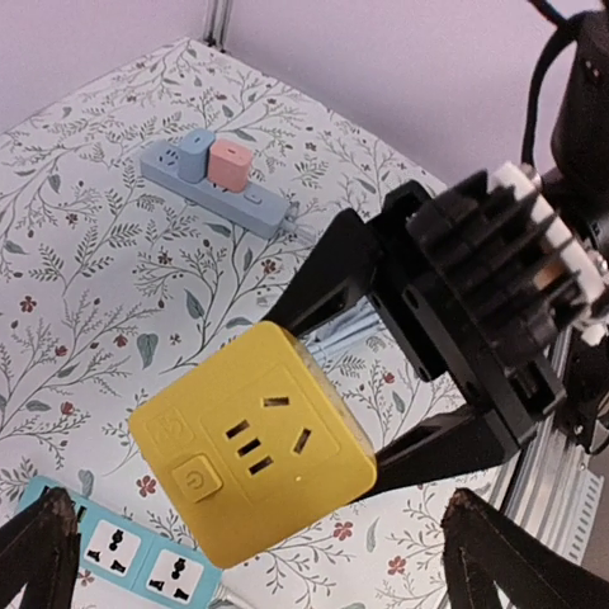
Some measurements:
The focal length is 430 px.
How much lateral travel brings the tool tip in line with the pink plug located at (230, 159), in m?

0.030 m to the left

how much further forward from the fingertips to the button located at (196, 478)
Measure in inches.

0.9 in

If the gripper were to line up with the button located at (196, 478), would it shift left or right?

left

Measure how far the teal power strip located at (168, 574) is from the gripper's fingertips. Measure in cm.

23.3 cm

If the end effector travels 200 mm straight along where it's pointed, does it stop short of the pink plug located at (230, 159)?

yes

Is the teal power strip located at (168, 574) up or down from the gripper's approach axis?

down

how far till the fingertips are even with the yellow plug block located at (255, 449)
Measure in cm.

2.8 cm

